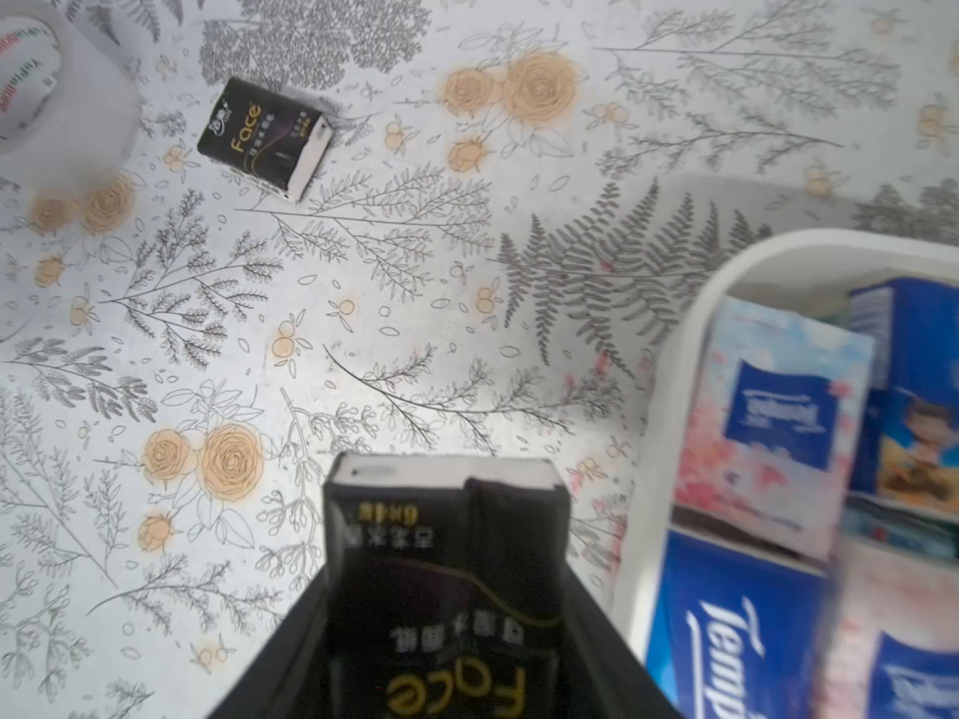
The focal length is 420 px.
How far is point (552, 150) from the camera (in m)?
0.236
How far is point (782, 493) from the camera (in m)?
0.140
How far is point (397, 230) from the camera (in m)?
0.241
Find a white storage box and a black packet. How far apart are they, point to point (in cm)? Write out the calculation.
White storage box: pixel (802, 268), depth ≈ 15.9 cm
Black packet: pixel (268, 135), depth ≈ 23.6 cm
Difference across the image ≈ 24.8 cm
Depth difference = 23.6 - 15.9 = 7.7 cm
Distance = √(difference across the image² + depth difference²) = √(24.8² + 7.7²) = 26.0 cm
